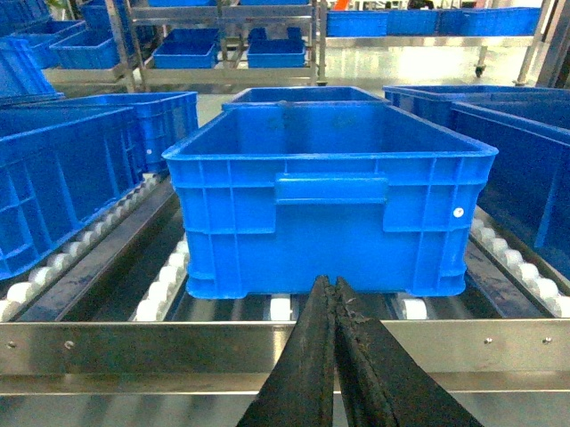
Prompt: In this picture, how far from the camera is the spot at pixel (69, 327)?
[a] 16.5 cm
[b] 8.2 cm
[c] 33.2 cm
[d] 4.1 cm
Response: [c] 33.2 cm

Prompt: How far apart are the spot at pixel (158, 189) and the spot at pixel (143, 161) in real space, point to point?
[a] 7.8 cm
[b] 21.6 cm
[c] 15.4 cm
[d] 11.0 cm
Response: [c] 15.4 cm

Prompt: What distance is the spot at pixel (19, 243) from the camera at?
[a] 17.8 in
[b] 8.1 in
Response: [a] 17.8 in

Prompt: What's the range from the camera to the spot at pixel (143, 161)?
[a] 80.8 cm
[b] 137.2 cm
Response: [a] 80.8 cm

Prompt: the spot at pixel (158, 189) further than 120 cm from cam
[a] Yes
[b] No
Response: [b] No

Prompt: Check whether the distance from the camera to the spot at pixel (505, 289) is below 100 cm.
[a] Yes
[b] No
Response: [a] Yes

